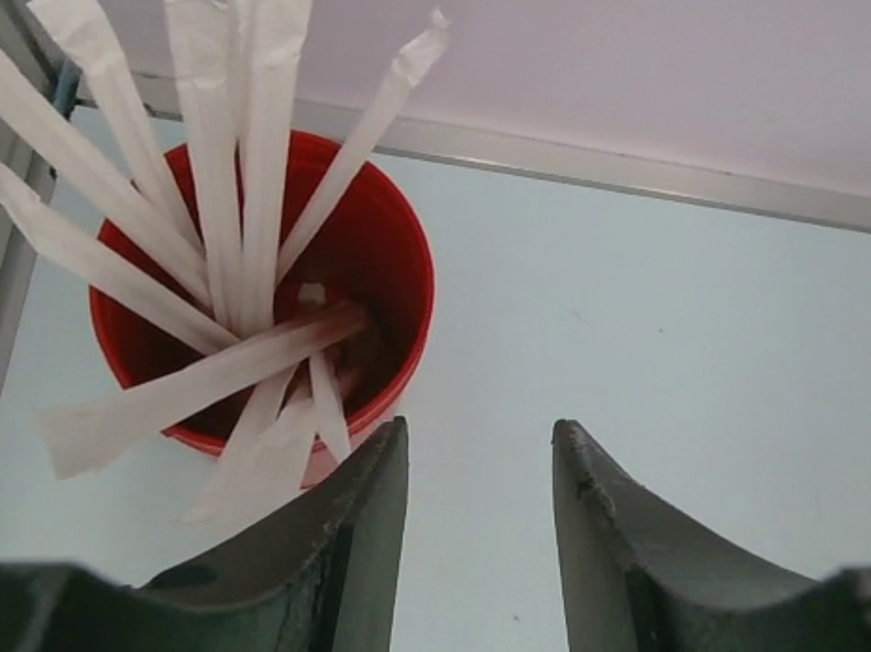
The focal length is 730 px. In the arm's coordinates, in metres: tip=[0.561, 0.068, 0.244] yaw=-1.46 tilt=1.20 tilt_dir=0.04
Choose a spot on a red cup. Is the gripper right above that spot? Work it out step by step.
Red cup: pixel (369, 255)
Spot straight below the gripper: (403, 524)
Error right in the picture ≈ -0.022 m
Error up in the picture ≈ 0.100 m
Picture right, in the arm's axes = (cos(yaw), sin(yaw)) = (cos(-1.46), sin(-1.46)) = (0.111, -0.994)
Picture up, in the arm's axes = (-sin(yaw), cos(yaw)) = (0.994, 0.111)
Move = error right × picture right + error up × picture up = -0.022 × (0.111, -0.994) + 0.100 × (0.994, 0.111) = (0.097, 0.033) m
New position = tip + move = (0.561, 0.068) + (0.097, 0.033) = (0.658, 0.101) m
Length of the move = √(0.097² + 0.033²) = 0.102 m
Lined up (within 0.02 m)? 0.102 ≥ 0.02, so no
